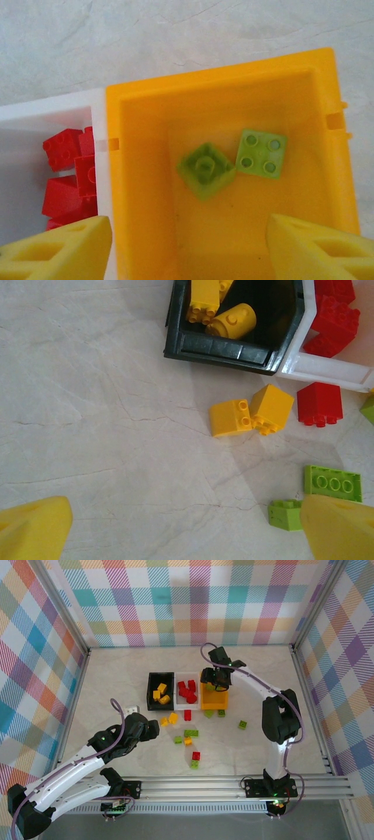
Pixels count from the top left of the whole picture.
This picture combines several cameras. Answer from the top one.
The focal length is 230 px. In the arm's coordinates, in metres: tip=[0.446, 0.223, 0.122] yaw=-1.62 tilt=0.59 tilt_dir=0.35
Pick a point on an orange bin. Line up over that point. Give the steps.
Orange bin: pixel (137, 192)
Where the gripper would land: (217, 192)
Gap right in the picture ≈ -0.040 m
Gap up in the picture ≈ 0.008 m
Picture right, in the arm's axes = (cos(yaw), sin(yaw)) = (cos(-1.62), sin(-1.62)) = (-0.049, -0.999)
Picture up, in the arm's axes = (-sin(yaw), cos(yaw)) = (0.999, -0.049)
Move = gap right * picture right + gap up * picture up = -0.040 * (-0.049, -0.999) + 0.008 * (0.999, -0.049) = (0.010, 0.040) m
Target = tip + move = (0.446, 0.223) + (0.010, 0.040) = (0.456, 0.263) m
Length of the move = sqrt(0.010^2 + 0.040^2) = 0.041 m
Lined up before moving (within 0.02 m)? 0.041 >= 0.02, so no
